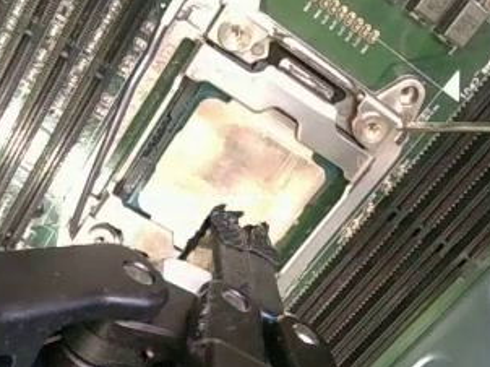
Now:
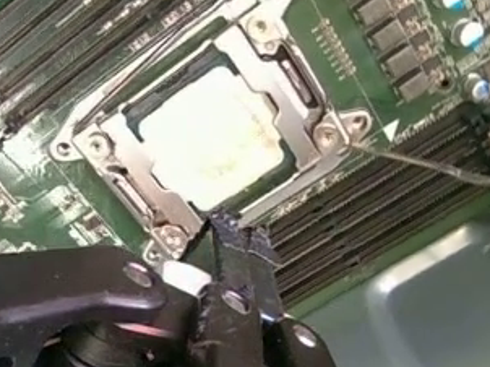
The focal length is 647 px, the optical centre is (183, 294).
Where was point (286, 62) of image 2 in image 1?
[285, 61]
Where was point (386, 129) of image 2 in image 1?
[447, 88]
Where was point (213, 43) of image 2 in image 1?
[186, 74]
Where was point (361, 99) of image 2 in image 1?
[399, 66]
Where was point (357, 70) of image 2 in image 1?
[382, 33]
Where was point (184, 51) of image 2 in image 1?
[157, 96]
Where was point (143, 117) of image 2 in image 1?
[140, 189]
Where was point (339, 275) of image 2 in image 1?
[449, 279]
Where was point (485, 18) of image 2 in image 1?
out of view
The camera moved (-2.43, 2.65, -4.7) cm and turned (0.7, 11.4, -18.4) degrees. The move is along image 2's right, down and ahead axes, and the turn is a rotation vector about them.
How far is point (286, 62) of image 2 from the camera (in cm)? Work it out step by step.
In image 1: (285, 61)
Lens distortion: small
Corrected for the turn = (285, 61) rotated by (-0.7, -11.4, 18.4) degrees = (223, 97)
Disparity in x = 223 − 286 = -63 px
Pixels from centre = 223 − 183 = 40 px
Depth = (focal length × move right − pixels from centre × move ahead) / disparity = (647 × (-2.43) − 40 × (-4.7)) / (-63) = (-1572.21 − (-188)) / (-63) = -1384.21 / (-63) = 22.0 cm
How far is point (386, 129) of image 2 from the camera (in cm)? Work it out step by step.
In image 1: (447, 88)
Lens distortion: small
Corrected for the turn = (447, 88) rotated by (-0.7, -11.4, 18.4) degrees = (353, 177)
Disparity in y = 177 − 129 = 48 px
Pixels from centre = 177 − 294 = -117 px
Depth = (focal length × move down − pixels from centre × move ahead) / disparity = (647 × 2.65 − (-117) × (-4.7)) / 48 = (1714.55 − 549.9) / 48 = 1164.65 / 48 = 24.3 cm
